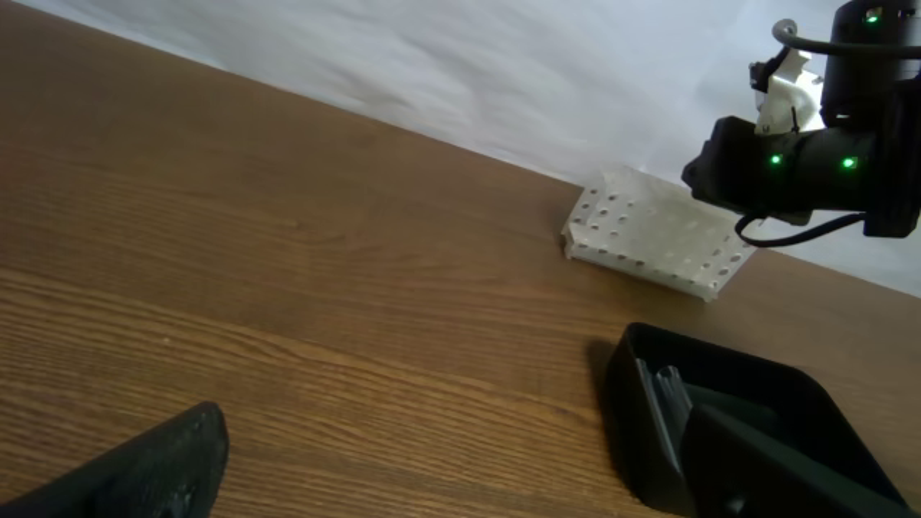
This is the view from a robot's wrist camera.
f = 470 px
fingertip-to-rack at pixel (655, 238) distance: 0.431 m
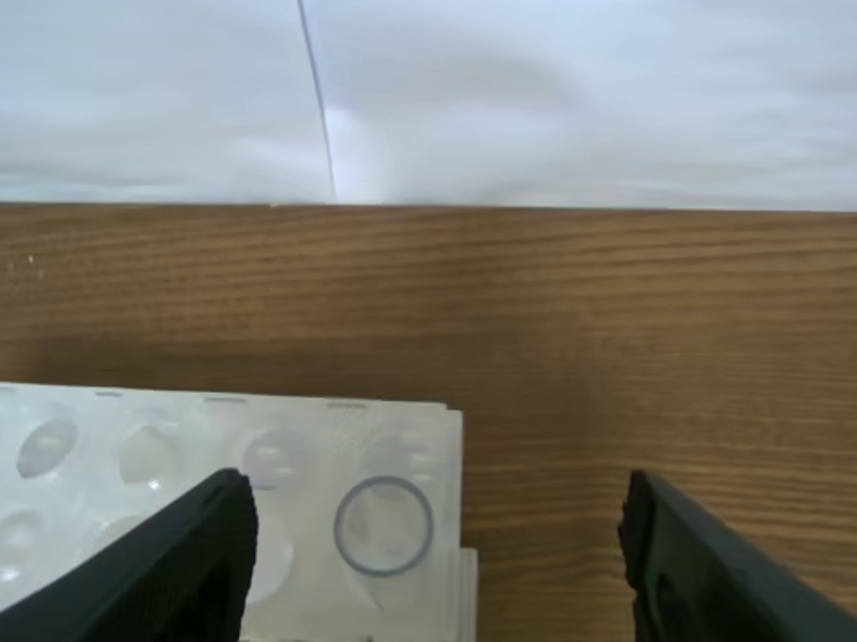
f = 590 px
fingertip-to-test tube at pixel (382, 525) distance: 0.045 m
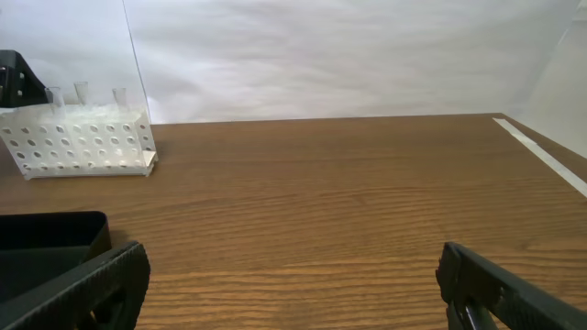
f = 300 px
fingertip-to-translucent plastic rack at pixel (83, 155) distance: 0.439 m
